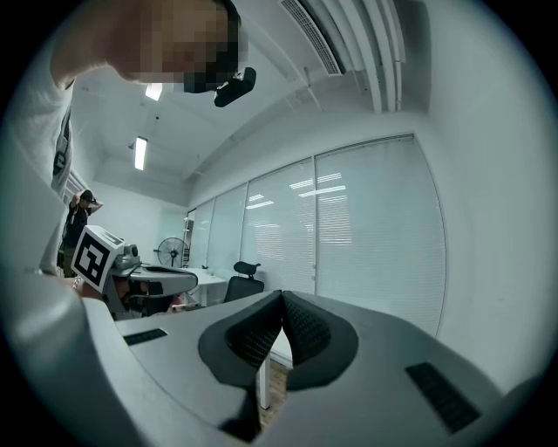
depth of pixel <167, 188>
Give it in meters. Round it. 3.5 m
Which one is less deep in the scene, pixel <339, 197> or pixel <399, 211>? Pixel <399, 211>
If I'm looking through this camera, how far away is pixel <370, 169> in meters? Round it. 1.1 m
